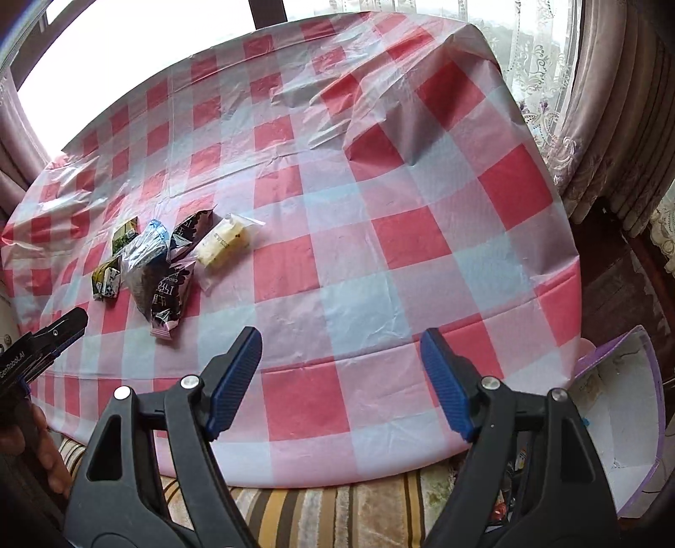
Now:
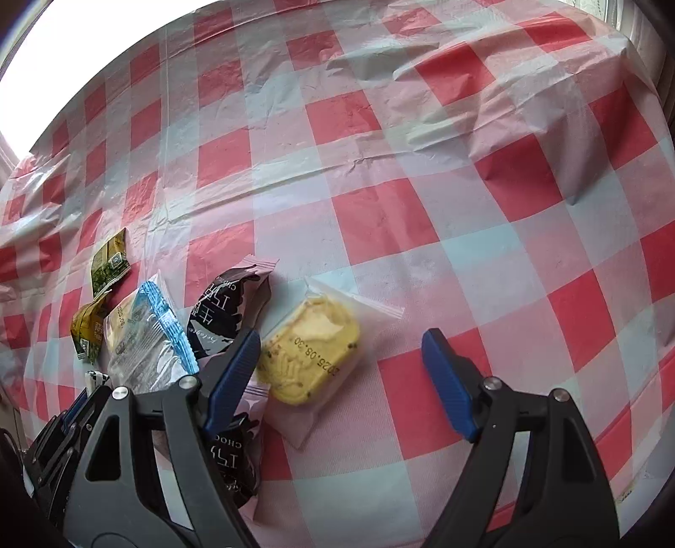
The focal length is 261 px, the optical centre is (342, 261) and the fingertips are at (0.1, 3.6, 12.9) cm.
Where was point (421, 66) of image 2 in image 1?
[324, 93]
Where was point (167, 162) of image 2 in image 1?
[171, 164]
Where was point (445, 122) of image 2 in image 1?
[331, 128]
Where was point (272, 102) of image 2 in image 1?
[236, 126]
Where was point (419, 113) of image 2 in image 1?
[318, 125]
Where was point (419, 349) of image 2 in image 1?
[275, 244]
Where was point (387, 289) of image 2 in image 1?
[267, 217]
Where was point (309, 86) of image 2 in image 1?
[259, 114]
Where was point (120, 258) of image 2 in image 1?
[134, 231]
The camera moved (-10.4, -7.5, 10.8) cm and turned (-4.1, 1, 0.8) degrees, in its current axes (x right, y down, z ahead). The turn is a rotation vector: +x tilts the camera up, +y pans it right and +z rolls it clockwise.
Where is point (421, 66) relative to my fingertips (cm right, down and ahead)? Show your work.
Same point in image 1: (324, 93)
Lens distortion: too large to triangulate
Depth ≈ 17.8 cm
Right of the camera ≈ 7.2 cm
Down from the camera ≈ -17.7 cm
Offset = (right, down, depth) - fingertips = (7.2, -17.7, 17.8) - (0.1, 3.6, 12.9) = (7.1, -21.3, 4.9) cm
Would closing now pinch that exact spot? no
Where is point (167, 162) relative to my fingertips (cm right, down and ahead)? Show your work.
Same point in image 1: (171, 164)
Lens distortion: too large to triangulate
Depth ≈ 21.3 cm
Right of the camera ≈ -18.3 cm
Down from the camera ≈ -10.4 cm
Offset = (right, down, depth) - fingertips = (-18.3, -10.4, 21.3) - (0.1, 3.6, 12.9) = (-18.4, -14.0, 8.4) cm
Would closing now pinch that exact spot? no
